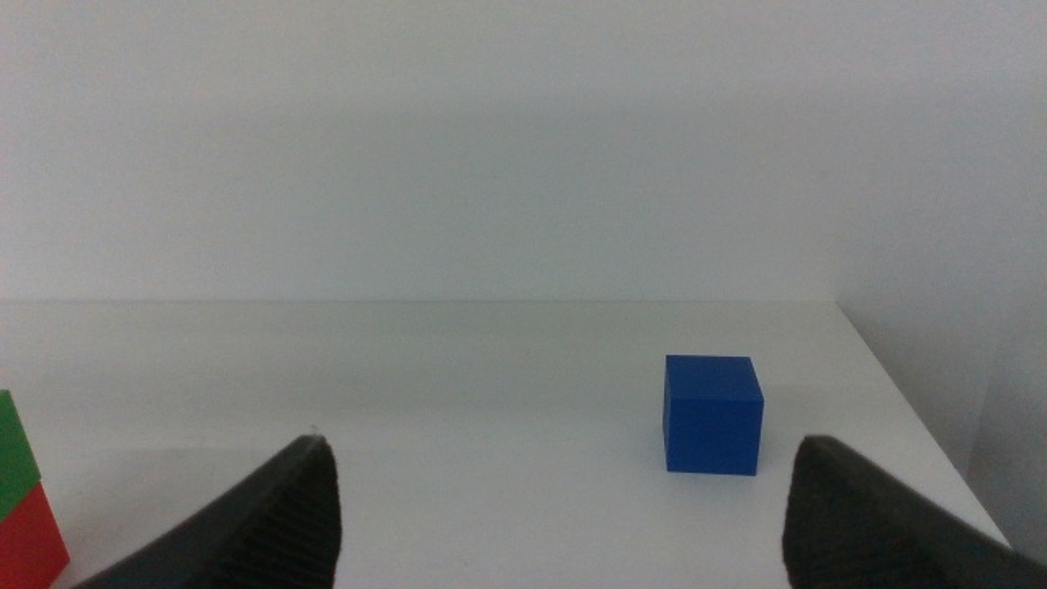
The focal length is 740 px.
1. If the blue cube @ (714, 398) were knocked directly away from the small matte bright-green cube @ (23, 476), would it slide toward the left or right edge of the picture?
right
2. Which way would a fan aimed from the blue cube @ (714, 398) at the small matte bright-green cube @ (23, 476) push the air, right or left as seen by the camera?
left
